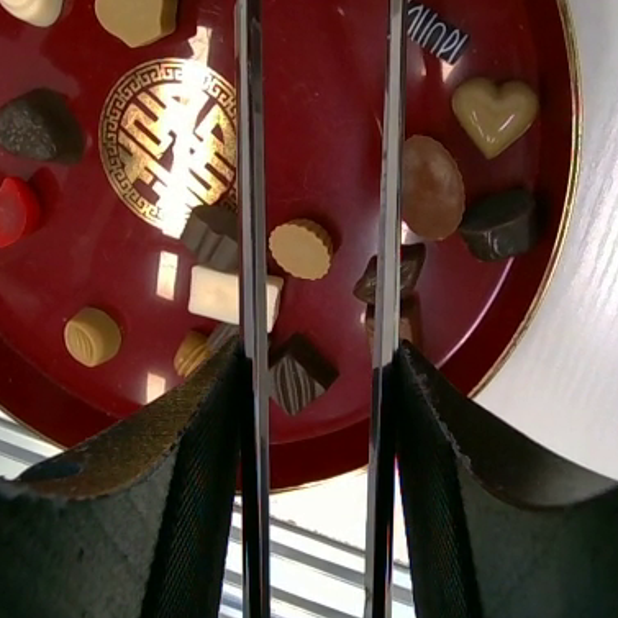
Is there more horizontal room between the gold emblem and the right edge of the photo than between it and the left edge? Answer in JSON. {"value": "yes"}
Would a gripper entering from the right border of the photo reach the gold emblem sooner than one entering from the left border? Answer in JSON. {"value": "no"}
